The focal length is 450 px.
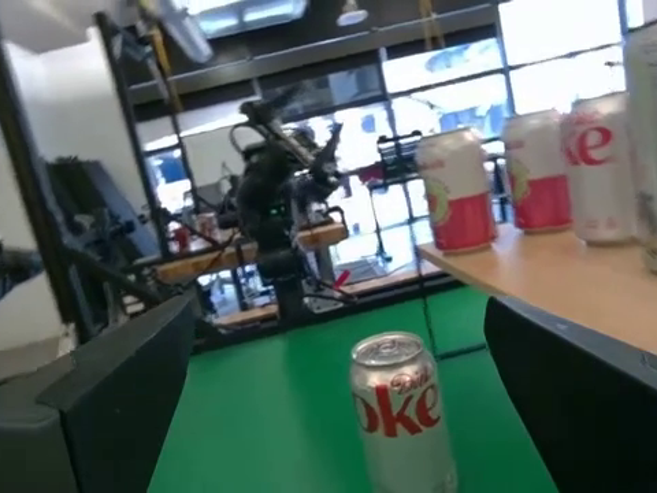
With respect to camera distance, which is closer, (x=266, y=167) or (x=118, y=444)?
(x=118, y=444)

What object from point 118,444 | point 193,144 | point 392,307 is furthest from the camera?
point 193,144

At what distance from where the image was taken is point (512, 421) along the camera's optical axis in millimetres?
458

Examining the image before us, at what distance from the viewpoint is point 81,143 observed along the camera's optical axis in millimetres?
3708

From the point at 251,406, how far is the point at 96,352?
0.58 meters

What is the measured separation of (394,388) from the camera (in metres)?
0.32

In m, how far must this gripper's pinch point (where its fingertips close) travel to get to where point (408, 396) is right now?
0.24

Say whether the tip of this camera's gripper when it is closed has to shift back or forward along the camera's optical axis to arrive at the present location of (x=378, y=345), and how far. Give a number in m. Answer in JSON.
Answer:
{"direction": "forward", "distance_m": 0.252}

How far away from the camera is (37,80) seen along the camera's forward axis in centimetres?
359.9

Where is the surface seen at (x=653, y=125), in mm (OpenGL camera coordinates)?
(201, 75, -282)

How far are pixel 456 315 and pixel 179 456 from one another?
0.48 meters

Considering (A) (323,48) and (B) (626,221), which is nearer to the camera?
(B) (626,221)

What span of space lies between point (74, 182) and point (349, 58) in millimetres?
2675

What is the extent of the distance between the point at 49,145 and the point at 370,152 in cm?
288.7

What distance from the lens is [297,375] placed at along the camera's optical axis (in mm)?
678

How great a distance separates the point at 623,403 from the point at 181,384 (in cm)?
8.2

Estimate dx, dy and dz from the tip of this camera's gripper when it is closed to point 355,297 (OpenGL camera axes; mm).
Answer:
(47, -85, -786)

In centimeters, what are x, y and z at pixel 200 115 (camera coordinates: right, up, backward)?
(-122.7, 125.1, -417.5)

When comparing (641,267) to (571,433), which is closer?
(571,433)

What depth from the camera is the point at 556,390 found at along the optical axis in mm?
84

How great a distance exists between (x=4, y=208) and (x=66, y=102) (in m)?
1.03

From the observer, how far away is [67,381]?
63 millimetres

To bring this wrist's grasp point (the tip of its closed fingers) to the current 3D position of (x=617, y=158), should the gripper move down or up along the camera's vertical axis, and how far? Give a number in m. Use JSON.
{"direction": "up", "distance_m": 0.088}

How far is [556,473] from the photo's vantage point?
0.09 metres

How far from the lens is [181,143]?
13.309 ft

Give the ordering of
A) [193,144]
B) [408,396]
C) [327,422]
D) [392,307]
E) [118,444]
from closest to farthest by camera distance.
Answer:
[118,444]
[408,396]
[327,422]
[392,307]
[193,144]

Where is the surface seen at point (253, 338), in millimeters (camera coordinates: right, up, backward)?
(-147, -181, -866)
